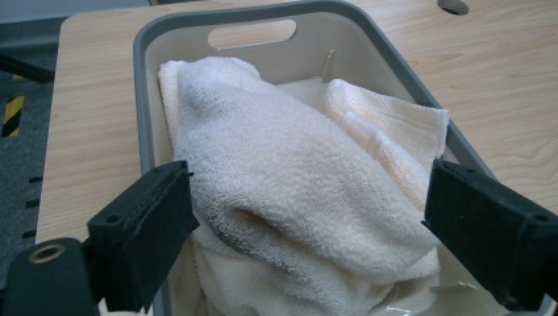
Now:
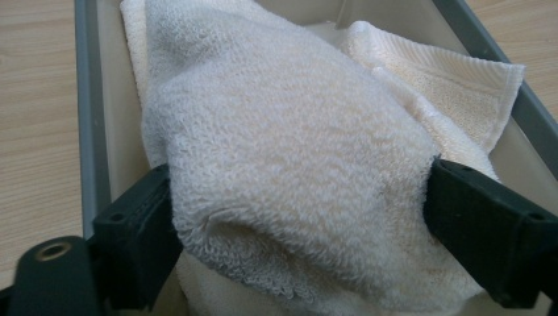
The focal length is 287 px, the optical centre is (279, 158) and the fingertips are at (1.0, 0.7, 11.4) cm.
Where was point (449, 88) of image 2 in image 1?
[404, 127]
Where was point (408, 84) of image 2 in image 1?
[372, 124]
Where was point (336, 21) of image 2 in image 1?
[321, 77]
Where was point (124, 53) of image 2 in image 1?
[160, 107]
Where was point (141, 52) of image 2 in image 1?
[172, 106]
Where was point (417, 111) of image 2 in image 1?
[379, 140]
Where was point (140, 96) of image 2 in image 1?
[171, 139]
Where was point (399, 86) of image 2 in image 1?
[364, 124]
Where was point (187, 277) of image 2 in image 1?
[206, 276]
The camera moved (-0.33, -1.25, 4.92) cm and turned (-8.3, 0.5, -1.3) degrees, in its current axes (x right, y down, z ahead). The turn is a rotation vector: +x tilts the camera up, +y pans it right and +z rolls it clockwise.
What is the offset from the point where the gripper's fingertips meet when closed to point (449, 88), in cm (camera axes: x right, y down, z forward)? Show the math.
Same point in image 1: (404, 127)
Lens distortion: small
Without the rotation = (404, 127) rotated by (8.3, -0.5, 1.3) degrees = (405, 87)
Shift in x = 405 - 449 = -44 px
Pixels from centre = 405 - 279 = 126 px
Depth = (focal length · move right - pixels from centre · move ahead) / shift = (287 · (-0.33) - 126 · 4.92) / (-44) = (-94.71 - 619.92) / (-44) = -714.63 / (-44) = 16.2 cm
Right of the camera = (x - centre x) · depth / focal length = (449 - 279) · 16.2 / 287 = 9.6 cm
Down from the camera = (y - centre y) · depth / focal length = (88 - 158) · 16.2 / 287 = -4.0 cm
Offset = (right, down, depth) - fingertips = (9.6, -4.0, 16.2) - (1.0, 0.7, 11.4) = (8.6, -4.7, 4.8) cm
If I closed now, would that point be between the fingertips? no
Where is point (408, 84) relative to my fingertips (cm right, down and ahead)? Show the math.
Same point in image 1: (372, 124)
Lens distortion: small
Without the rotation = (372, 124) rotated by (8.3, -0.5, 1.3) degrees = (373, 83)
Shift in x = 373 - 408 = -35 px
Pixels from centre = 373 - 279 = 94 px
Depth = (focal length · move right - pixels from centre · move ahead) / shift = (287 · (-0.33) - 94 · 4.92) / (-35) = (-94.71 - 462.48) / (-35) = -557.19 / (-35) = 15.9 cm
Right of the camera = (x - centre x) · depth / focal length = (408 - 279) · 15.9 / 287 = 7.1 cm
Down from the camera = (y - centre y) · depth / focal length = (84 - 158) · 15.9 / 287 = -4.1 cm
Offset = (right, down, depth) - fingertips = (7.1, -4.1, 15.9) - (1.0, 0.7, 11.4) = (6.1, -4.8, 4.5) cm
If I closed now, would that point be between the fingertips? no
